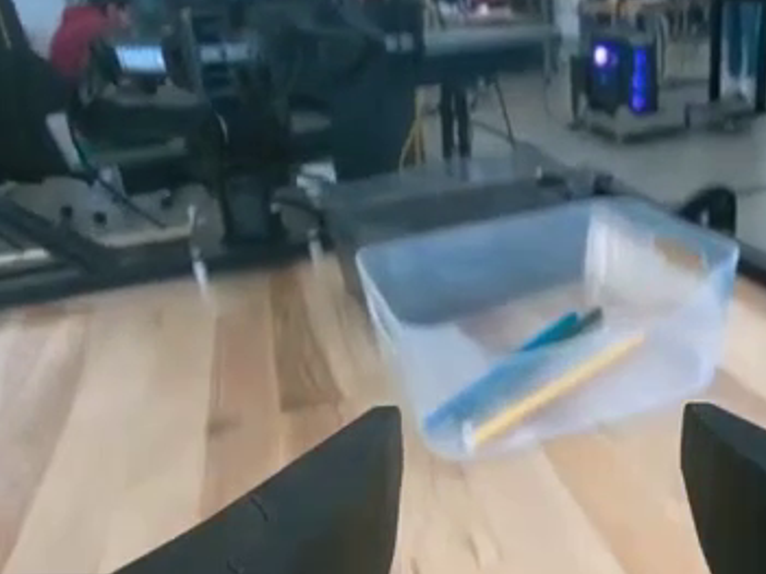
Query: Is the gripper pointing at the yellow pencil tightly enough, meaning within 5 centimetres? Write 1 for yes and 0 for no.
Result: 0
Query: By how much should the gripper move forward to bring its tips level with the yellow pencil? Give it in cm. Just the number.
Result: 24.7
